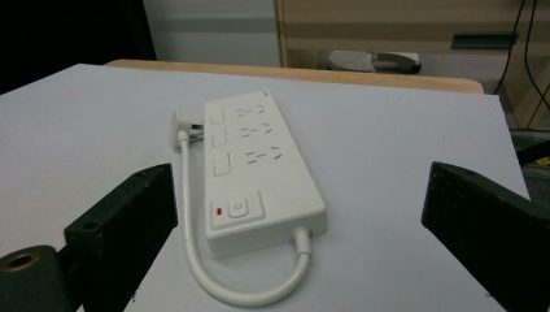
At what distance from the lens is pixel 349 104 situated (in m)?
0.360

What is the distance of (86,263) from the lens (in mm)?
60

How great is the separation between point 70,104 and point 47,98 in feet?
0.257

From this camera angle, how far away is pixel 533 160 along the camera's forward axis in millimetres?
1050

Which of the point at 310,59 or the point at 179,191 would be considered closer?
the point at 179,191

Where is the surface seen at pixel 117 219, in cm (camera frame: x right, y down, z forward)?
(-3.7, 1.5, 6.6)

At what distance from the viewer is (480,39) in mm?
1203

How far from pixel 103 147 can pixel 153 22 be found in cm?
169.5

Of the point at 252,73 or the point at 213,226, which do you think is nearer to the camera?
the point at 213,226

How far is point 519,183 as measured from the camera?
0.745ft

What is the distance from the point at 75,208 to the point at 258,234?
184 millimetres

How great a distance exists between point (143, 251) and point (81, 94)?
540 mm

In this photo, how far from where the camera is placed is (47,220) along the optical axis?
0.824ft

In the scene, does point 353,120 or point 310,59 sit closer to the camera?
point 353,120

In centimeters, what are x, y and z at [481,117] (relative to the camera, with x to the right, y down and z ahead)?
(22.7, -4.2, 30.6)

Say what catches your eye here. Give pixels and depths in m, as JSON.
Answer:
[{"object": "power strip", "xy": [256, 167], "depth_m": 0.241}]

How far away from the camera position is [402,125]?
31.0 cm

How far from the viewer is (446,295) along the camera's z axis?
0.542ft
